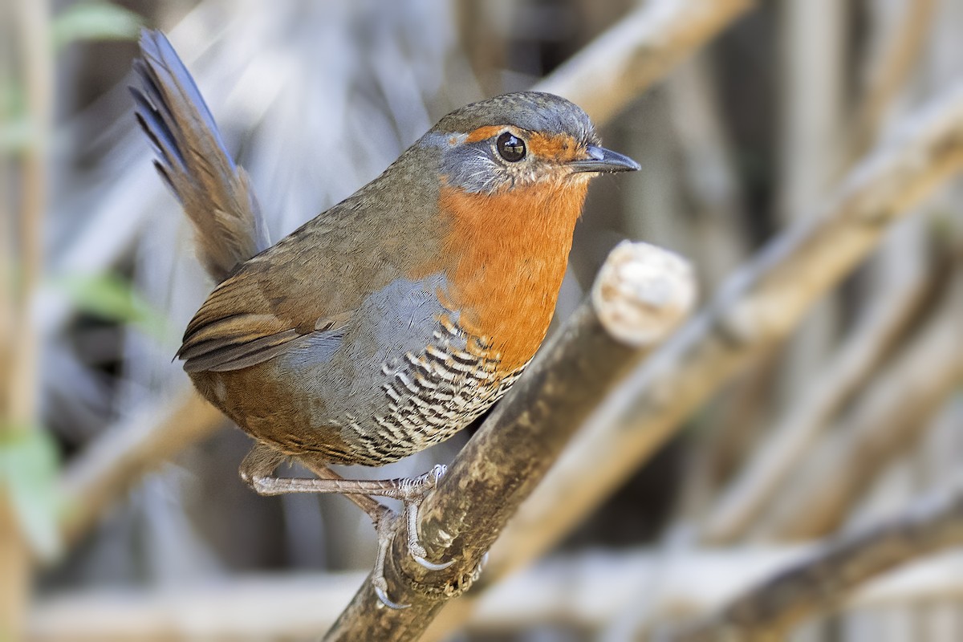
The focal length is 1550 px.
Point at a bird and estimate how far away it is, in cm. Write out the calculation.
Position in the image: (371, 284)
Edges: (193, 380), (617, 154)
Apparent size = √((617 − 193)² + (380 − 154)²) = 480 px
Actual size ≈ 11.2 cm
Distance from the camera = focal length × actual size ÷ apparent size = 1550 × 11.2 ÷ 480 = 36.2 cm
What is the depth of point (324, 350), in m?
0.367
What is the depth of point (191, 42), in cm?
35.2
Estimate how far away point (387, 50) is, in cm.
40.2
